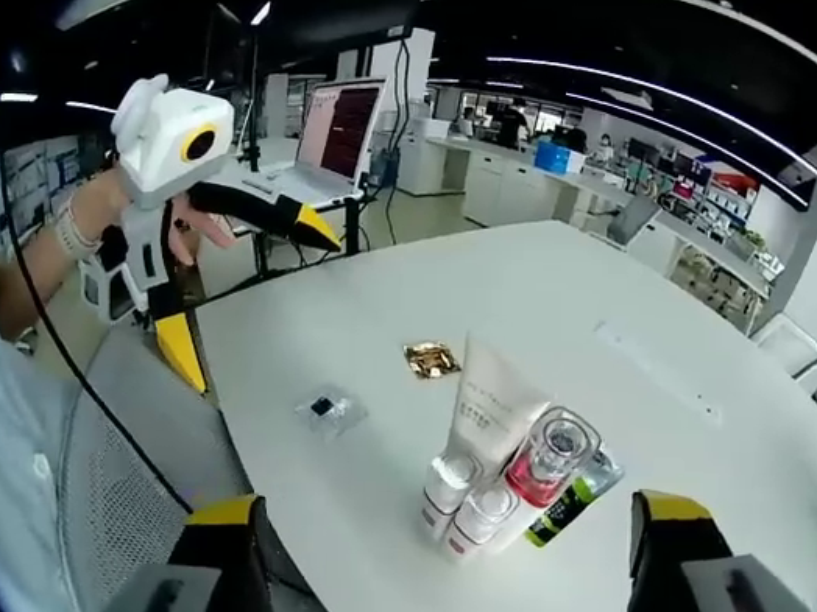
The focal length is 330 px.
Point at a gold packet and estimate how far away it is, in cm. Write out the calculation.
Location: (431, 360)
Edge pixels: (407, 364), (453, 355)
Apparent size = √((453 − 407)² + (364 − 355)²) = 47 px
Real size ≈ 6.5 cm
Depth = focal length × real size / apparent size = 330 × 6.5 / 47 = 45.6 cm
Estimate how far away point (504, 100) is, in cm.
460.5
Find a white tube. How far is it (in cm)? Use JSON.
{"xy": [495, 407], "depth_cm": 18.8}
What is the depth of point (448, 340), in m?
0.48
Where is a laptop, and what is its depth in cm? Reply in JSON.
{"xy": [329, 140], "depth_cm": 57.7}
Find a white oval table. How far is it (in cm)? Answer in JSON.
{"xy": [657, 368], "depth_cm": 51.0}
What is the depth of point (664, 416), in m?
0.42
